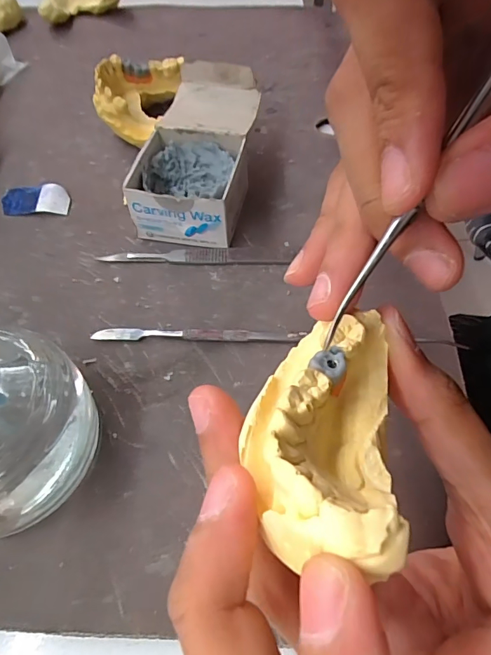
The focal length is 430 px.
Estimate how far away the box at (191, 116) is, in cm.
25.5
